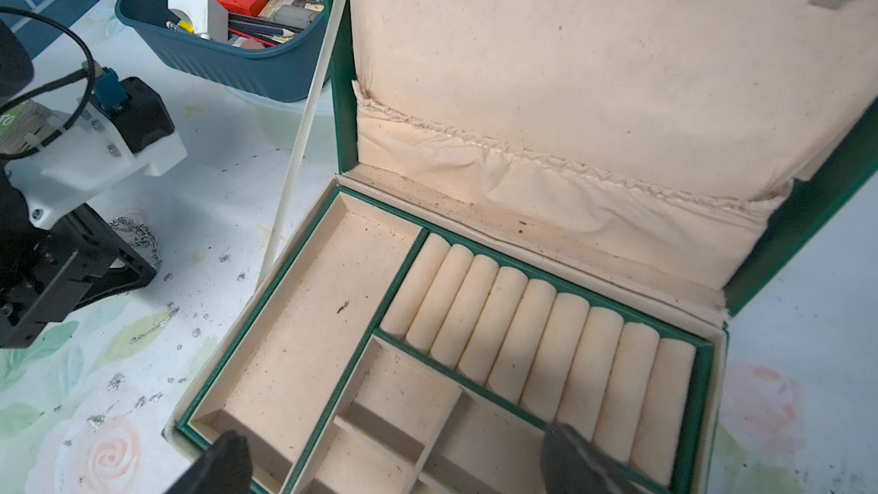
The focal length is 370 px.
<question>After a 7 cm push forward along its pointing axis, is the end effector still shy of the box @ (x=637, y=152)?</question>
<answer>yep</answer>
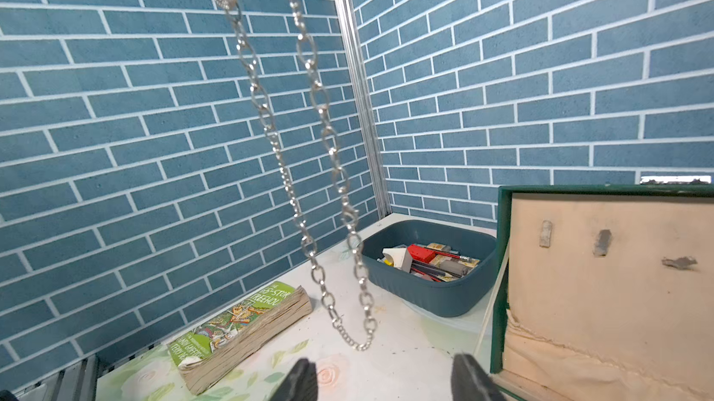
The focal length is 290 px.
<question>After a 20 cm push forward along its pointing axis, is the end effector still shy of the box @ (x=639, y=347)?</question>
<answer>nope</answer>
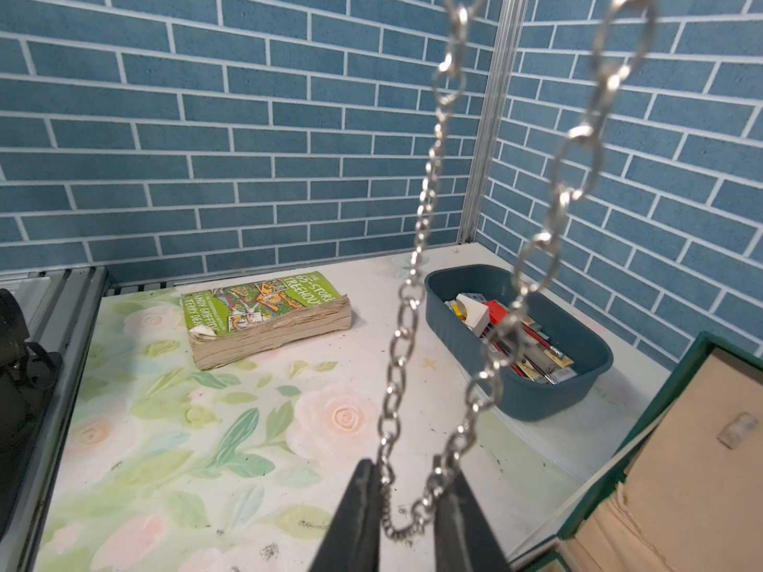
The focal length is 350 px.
<question>After a 20 cm push forward along its pointing axis, is the end effector still shy of the box @ (x=756, y=484)?</question>
<answer>nope</answer>
